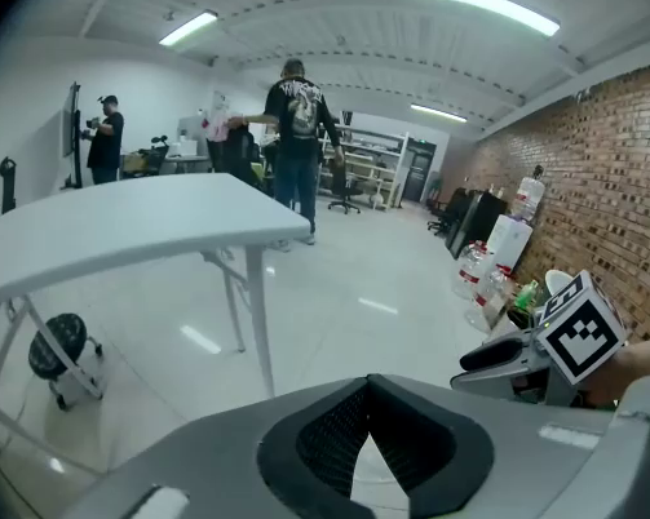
Work out how far the spot at (x=432, y=262) is from the camera's viewpoint.
=> 6.8 ft
So how far away from us is the spot at (x=215, y=145) in this picture?
=> 4.7 ft
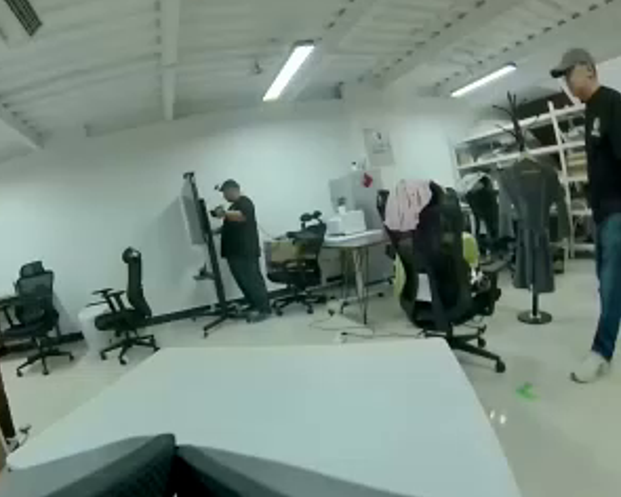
Work out how far the spot at (x=3, y=251) is from the camera's viewpoint.
=> 8.8 ft
So how far away from us is the spot at (x=436, y=104) in this picture?
=> 16.5 ft
